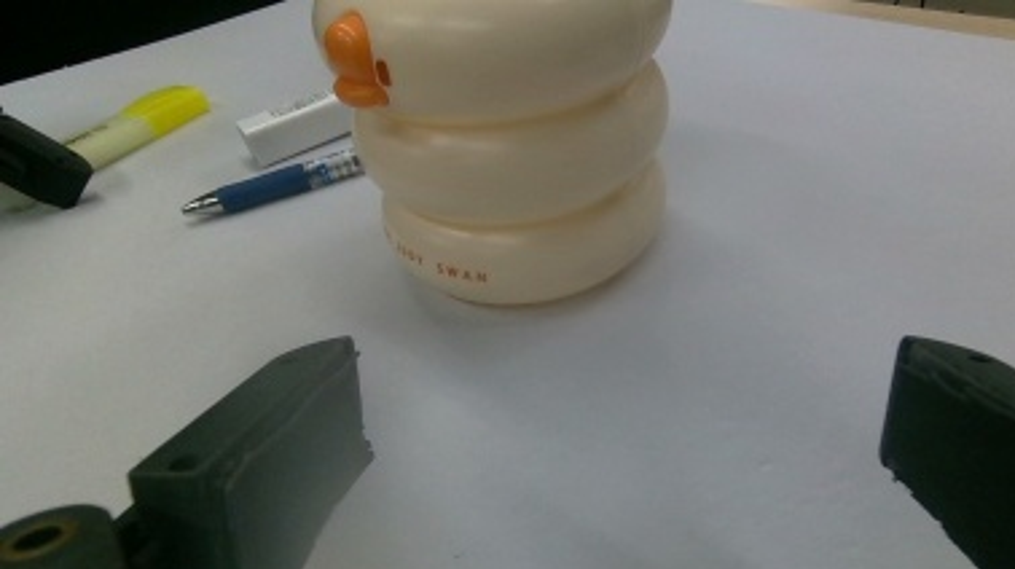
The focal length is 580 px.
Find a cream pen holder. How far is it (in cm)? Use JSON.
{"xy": [503, 92], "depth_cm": 14.1}
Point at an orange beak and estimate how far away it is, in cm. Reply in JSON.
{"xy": [361, 73], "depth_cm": 14.1}
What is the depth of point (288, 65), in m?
0.389
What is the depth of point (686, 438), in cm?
15.5
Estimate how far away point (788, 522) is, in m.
0.136
